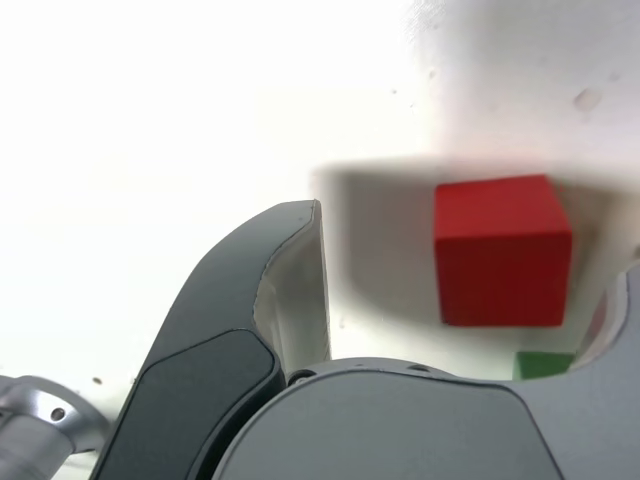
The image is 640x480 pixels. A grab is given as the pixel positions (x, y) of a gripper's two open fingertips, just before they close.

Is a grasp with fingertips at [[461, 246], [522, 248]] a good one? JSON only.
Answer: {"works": false, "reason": "too_narrow"}

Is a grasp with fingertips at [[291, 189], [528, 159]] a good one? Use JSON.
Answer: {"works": false, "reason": "slips"}

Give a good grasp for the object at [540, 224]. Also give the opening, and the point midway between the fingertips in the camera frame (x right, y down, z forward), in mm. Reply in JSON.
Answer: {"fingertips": [[409, 241], [585, 231]], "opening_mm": 63, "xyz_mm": [68, -2, 152]}

